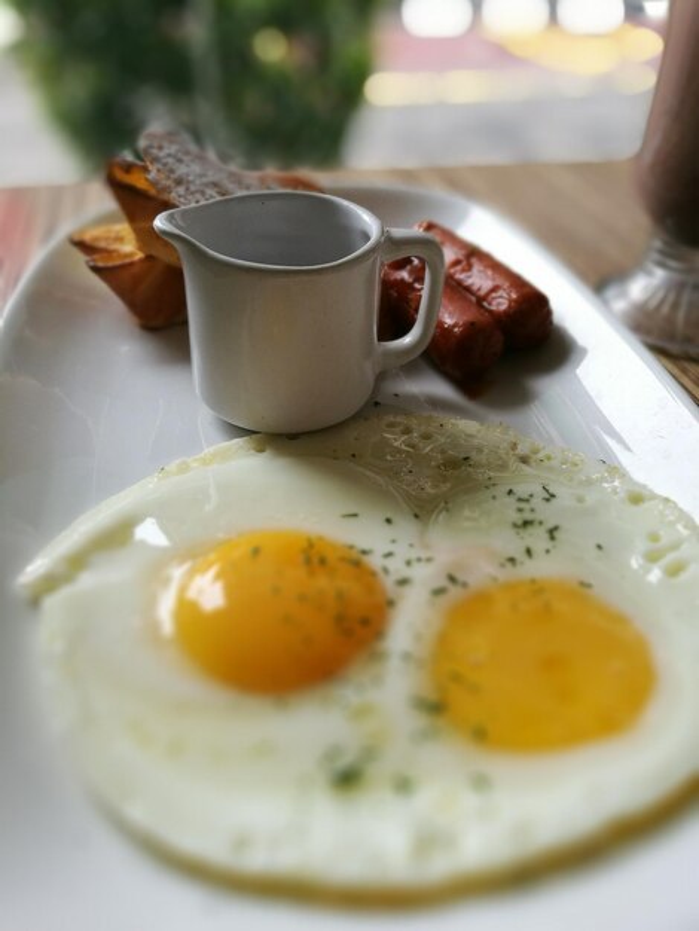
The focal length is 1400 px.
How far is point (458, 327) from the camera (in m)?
0.42
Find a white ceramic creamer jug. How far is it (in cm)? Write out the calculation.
Location: (292, 304)
Opposite edges: (155, 226), (408, 360)
Apparent size = sqrt((408 - 155)^2 + (360 - 226)^2) = 286 px
True size: about 7.9 cm
Depth = focal length * true size / apparent size = 1400 * 7.9 / 286 = 38.7 cm
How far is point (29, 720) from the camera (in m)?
0.31
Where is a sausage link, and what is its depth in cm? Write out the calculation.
Location: (495, 289)
Opposite edges: (426, 220), (545, 338)
Apparent size = sqrt((545 - 426)^2 + (338 - 220)^2) = 168 px
True size: about 5.1 cm
Depth = focal length * true size / apparent size = 1400 * 5.1 / 168 = 42.5 cm
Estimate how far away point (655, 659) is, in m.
0.33
